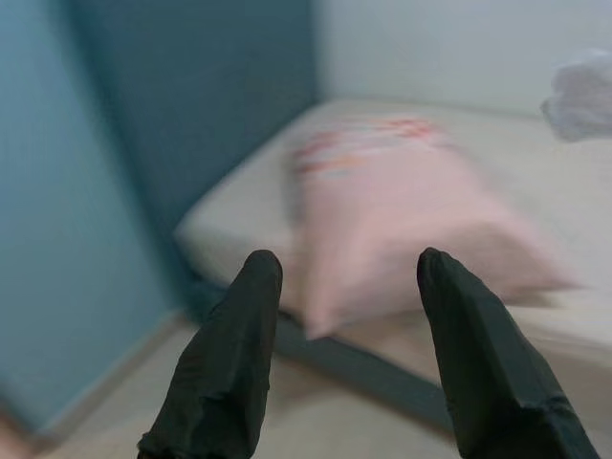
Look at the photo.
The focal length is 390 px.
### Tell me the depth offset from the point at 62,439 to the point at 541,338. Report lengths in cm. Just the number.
-30.4

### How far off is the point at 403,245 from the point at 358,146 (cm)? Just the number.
30.3

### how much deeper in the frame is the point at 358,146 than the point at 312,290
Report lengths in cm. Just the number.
20.7

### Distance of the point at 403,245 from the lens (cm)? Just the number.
57.2

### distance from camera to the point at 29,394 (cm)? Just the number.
81.4

